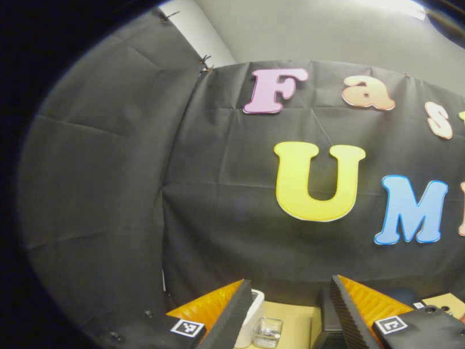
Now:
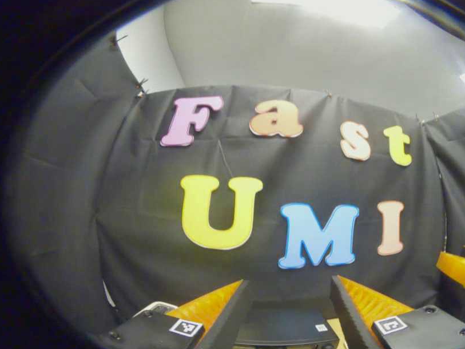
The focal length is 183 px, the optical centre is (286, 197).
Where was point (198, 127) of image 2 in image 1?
[286, 96]
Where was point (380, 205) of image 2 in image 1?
[462, 185]
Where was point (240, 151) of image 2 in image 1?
[336, 120]
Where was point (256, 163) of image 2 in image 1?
[354, 132]
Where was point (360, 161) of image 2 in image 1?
[445, 139]
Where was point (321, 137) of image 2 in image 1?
[409, 113]
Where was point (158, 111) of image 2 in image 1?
[233, 82]
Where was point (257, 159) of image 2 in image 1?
[354, 129]
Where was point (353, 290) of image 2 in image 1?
on the gripper
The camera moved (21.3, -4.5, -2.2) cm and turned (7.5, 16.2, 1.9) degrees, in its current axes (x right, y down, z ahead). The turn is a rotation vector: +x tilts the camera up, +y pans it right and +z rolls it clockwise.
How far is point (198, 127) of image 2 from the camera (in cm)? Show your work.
In image 1: (286, 96)
Lens distortion: too large to triangulate
Depth ≈ 80.6 cm
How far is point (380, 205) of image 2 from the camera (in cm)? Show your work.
In image 1: (462, 185)
Lens distortion: too large to triangulate
Depth ≈ 85.1 cm
